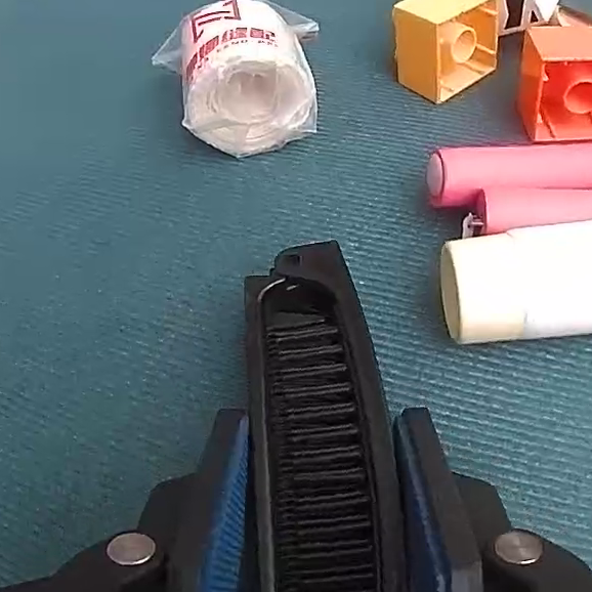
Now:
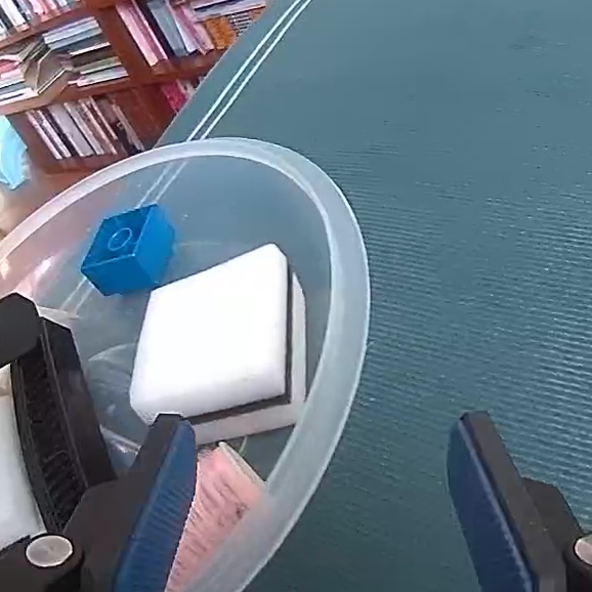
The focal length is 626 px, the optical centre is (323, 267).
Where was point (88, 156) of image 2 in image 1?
out of view
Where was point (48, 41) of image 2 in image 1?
out of view
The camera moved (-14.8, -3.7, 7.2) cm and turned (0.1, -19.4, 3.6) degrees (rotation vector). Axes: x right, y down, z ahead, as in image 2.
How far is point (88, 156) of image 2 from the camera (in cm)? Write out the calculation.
In image 1: out of view, so can't triangulate
Depth ≈ 183.3 cm
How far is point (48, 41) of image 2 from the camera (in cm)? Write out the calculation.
In image 1: out of view, so can't triangulate
Depth ≈ 155.0 cm
